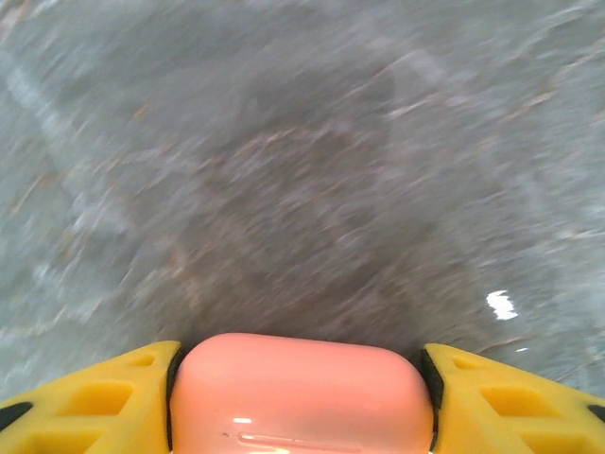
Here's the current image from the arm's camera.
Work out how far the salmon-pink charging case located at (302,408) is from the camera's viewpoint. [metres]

That's 0.074 m.

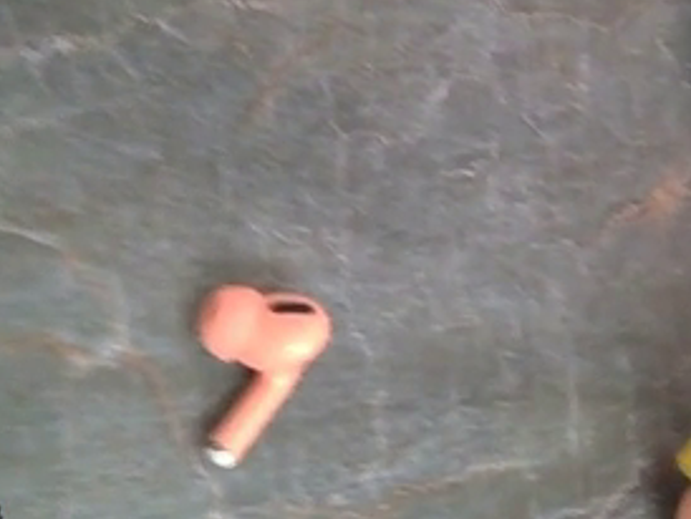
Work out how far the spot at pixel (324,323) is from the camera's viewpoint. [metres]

That's 0.186 m.

